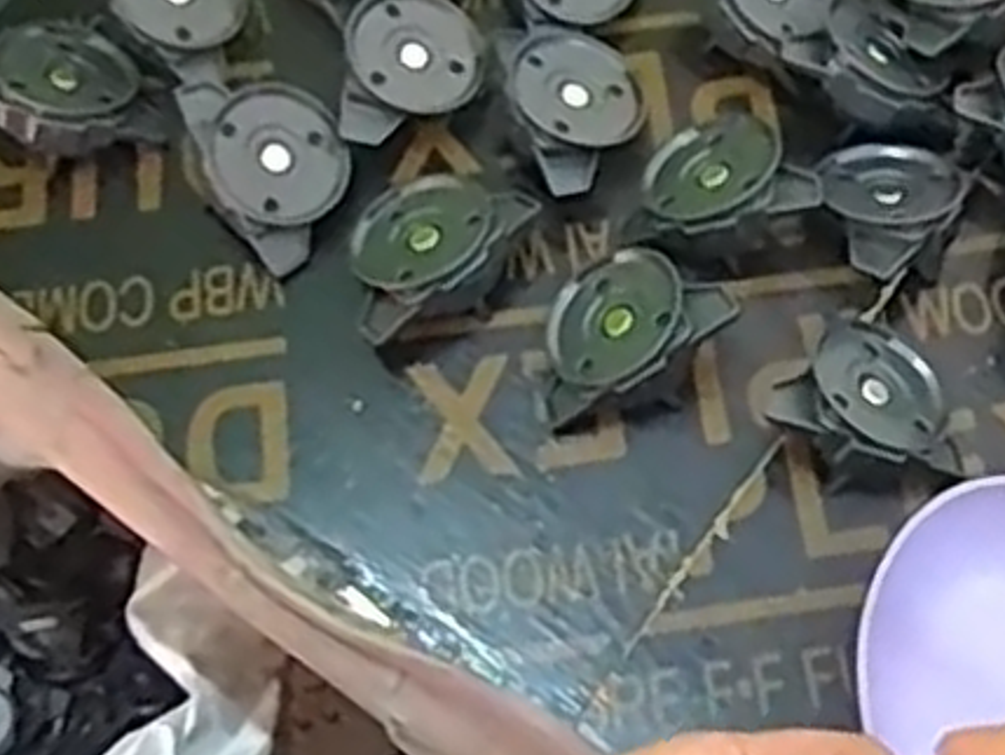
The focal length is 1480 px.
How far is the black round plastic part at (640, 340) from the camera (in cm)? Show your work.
Edge pixels: (547, 320), (734, 319)
Real span: about 5.4 cm
Span in the image = sqrt((734 - 547)^2 + (320 - 319)^2) = 187 px
Distance = focal length * real span / span in the image = 1480 * 5.4 / 187 = 42.7 cm
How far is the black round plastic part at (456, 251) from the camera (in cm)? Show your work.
Edge pixels: (349, 241), (521, 241)
Real span: about 5.2 cm
Span in the image = 521 - 349 = 172 px
Distance = focal length * real span / span in the image = 1480 * 5.2 / 172 = 44.7 cm
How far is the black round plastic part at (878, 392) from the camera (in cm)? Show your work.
Edge pixels: (765, 415), (951, 415)
Real span: about 5.2 cm
Span in the image = 951 - 765 = 186 px
Distance = focal length * real span / span in the image = 1480 * 5.2 / 186 = 41.4 cm
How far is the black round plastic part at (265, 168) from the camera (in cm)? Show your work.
Edge pixels: (272, 83), (273, 275)
Real span: about 5.9 cm
Span in the image = sqrt((273 - 272)^2 + (275 - 83)^2) = 192 px
Distance = focal length * real span / span in the image = 1480 * 5.9 / 192 = 45.5 cm
